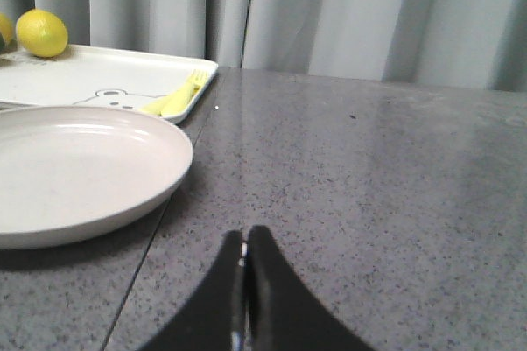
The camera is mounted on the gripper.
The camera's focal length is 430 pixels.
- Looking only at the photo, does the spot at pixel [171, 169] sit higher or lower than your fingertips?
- higher
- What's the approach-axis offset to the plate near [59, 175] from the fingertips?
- ~7.9 inches
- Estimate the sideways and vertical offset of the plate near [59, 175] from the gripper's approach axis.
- 5.7 inches to the left / 2.7 inches down
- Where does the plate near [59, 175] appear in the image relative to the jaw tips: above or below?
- above
